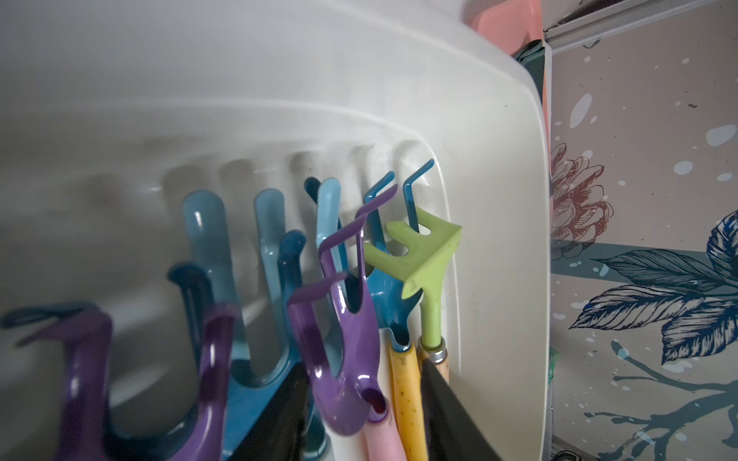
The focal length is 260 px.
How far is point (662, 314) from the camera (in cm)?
55.0
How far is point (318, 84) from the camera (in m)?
0.07
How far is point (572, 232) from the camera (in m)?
0.62
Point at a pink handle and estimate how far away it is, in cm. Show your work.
Position in the image: (383, 437)
Opposite edges: (366, 437), (397, 429)
Apparent size = √((397 - 366)² + (437 - 429)²) = 32 px
Real size ≈ 1.8 cm
Depth = focal length · real size / apparent size = 260 · 1.8 / 32 = 14.6 cm
